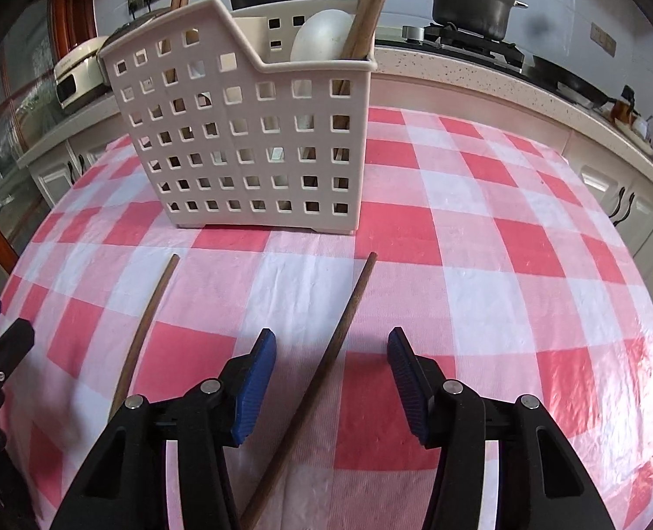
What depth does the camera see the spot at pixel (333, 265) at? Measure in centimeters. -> Approximately 15.9 cm.
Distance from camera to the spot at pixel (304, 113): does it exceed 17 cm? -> No.
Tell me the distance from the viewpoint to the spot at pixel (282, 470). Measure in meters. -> That's 0.089 m.
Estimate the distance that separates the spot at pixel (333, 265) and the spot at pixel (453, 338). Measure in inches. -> About 3.2 in, straight-line.
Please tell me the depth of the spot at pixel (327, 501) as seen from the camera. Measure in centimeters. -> 8.0 cm from the camera.
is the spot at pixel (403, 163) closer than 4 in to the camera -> No.
